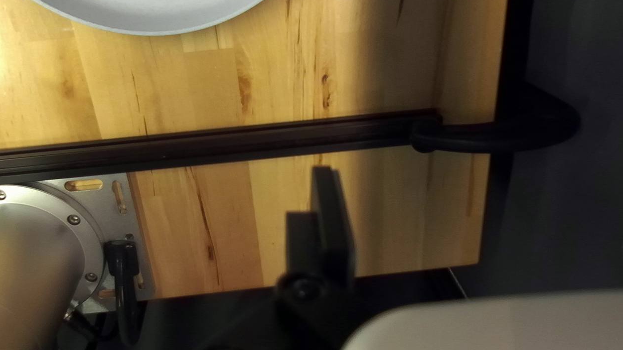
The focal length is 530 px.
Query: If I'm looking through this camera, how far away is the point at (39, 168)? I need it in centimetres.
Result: 37.6
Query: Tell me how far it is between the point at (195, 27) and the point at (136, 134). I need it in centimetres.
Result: 9.7
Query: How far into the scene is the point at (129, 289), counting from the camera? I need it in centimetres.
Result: 42.2
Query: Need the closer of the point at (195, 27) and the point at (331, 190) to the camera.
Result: point at (331, 190)
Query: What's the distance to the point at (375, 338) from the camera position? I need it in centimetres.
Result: 7.5
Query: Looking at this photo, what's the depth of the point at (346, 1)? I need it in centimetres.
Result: 36.2
